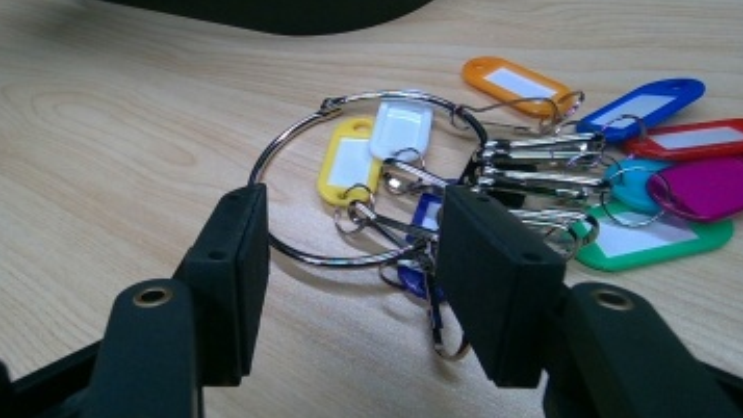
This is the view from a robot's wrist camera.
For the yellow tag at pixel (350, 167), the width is two centimetres.
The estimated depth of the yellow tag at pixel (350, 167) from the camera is seventeen centimetres.
